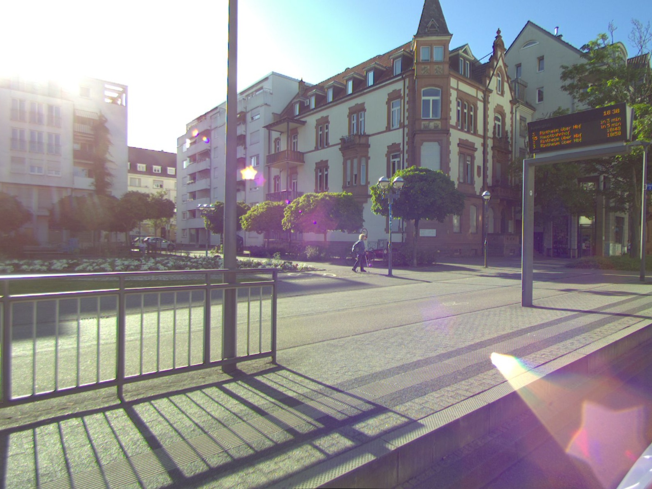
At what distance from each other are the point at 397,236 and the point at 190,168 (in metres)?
43.3

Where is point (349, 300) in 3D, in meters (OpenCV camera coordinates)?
(0.54, 1.23, 9.33)

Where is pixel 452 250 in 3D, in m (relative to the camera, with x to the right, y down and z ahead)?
(9.55, 0.43, 29.94)

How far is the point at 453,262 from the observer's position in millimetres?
22980

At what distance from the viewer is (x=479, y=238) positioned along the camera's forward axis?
106 ft

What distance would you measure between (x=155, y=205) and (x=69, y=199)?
1367 cm

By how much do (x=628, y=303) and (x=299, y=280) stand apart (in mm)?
9181

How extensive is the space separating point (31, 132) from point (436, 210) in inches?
1772

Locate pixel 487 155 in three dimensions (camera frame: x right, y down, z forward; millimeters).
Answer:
(13362, -7044, 32673)

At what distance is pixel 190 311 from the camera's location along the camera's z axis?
27.0 ft

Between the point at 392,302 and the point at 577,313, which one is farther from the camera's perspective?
the point at 392,302

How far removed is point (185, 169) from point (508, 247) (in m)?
53.5

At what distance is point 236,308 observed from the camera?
8.42m

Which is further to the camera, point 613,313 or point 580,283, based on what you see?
point 580,283

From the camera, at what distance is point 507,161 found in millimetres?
34582

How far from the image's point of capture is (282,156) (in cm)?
4015

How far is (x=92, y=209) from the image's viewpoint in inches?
1107

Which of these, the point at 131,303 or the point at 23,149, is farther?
the point at 23,149

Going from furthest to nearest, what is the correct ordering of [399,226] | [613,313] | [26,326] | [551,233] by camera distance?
[551,233] > [399,226] > [26,326] > [613,313]

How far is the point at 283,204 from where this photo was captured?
110ft

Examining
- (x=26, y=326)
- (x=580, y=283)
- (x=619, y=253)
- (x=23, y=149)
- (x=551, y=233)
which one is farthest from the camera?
(x=23, y=149)

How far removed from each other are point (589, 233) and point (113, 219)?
45.8 metres

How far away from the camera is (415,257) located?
2193cm
